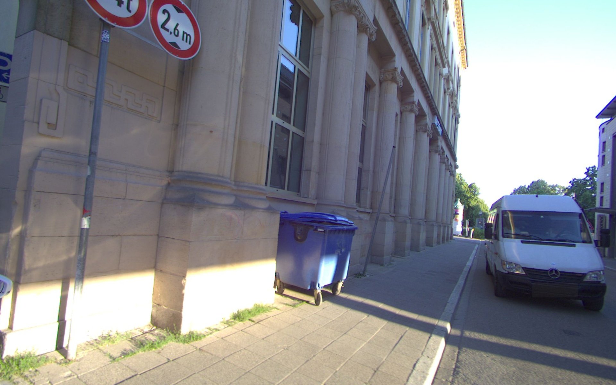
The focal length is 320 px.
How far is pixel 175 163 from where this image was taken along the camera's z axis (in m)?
3.68

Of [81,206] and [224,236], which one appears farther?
[224,236]

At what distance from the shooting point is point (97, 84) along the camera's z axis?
2.91 metres

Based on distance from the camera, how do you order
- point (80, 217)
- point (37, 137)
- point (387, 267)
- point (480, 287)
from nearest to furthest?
point (37, 137)
point (80, 217)
point (480, 287)
point (387, 267)

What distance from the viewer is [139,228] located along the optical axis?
10.7ft

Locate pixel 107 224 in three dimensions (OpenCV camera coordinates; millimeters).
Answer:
(-1896, 213, 2976)

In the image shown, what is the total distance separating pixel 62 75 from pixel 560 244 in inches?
342

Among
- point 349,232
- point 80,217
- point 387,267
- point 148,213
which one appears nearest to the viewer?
point 80,217

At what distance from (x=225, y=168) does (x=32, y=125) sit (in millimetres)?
1717

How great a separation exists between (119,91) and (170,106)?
1.83 feet

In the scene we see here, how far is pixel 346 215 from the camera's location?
6.88 metres

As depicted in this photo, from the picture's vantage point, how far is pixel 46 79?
2610 mm

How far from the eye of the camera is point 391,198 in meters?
12.4

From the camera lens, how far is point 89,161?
8.69 feet

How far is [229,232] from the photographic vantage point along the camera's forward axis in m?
3.71

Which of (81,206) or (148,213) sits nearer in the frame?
(81,206)

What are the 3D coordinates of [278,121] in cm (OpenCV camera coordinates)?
(-57, -140, 578)

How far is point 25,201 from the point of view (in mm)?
2479

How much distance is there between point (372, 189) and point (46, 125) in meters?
8.64

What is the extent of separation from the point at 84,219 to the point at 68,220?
0.32 metres

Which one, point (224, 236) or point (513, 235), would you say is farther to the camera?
point (513, 235)

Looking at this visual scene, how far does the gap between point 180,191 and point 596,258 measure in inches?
309

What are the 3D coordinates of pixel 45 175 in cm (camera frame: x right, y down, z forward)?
(-215, -20, 258)
